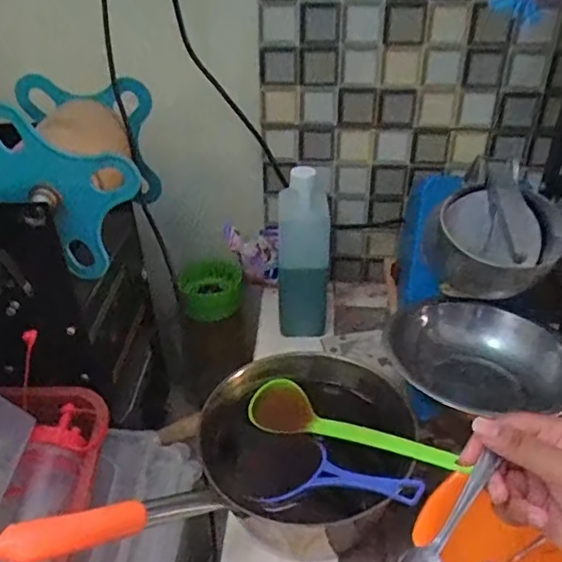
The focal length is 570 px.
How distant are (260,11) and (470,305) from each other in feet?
1.357

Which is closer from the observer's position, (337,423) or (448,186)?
(337,423)

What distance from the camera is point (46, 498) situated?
50.6 cm

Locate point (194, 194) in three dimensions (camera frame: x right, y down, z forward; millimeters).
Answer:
(-125, -125, 821)

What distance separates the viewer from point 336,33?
0.682m

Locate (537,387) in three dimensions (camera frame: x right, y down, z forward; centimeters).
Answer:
(25.3, 10.5, 56.4)

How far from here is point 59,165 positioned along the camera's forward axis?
50.5 centimetres

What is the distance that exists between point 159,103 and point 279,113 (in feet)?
0.507

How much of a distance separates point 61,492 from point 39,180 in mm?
280

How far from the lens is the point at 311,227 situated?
2.249ft

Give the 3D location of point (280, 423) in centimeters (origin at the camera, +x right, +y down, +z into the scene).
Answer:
(0.0, 14.1, 56.9)

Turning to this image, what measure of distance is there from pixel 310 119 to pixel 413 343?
322 millimetres

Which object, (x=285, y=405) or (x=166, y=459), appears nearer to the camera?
(x=285, y=405)

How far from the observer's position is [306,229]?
2.255 ft

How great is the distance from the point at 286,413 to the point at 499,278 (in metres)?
0.241

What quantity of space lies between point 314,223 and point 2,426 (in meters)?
0.391

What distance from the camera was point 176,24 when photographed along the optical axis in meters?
0.659

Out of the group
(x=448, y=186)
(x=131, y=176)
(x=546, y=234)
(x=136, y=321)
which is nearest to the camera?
(x=131, y=176)

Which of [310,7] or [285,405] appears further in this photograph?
[310,7]

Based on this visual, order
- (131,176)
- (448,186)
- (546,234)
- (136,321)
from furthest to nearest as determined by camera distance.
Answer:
(136,321) > (448,186) > (546,234) > (131,176)

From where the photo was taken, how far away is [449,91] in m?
0.702

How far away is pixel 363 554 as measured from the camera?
521 millimetres

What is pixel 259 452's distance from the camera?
550 mm
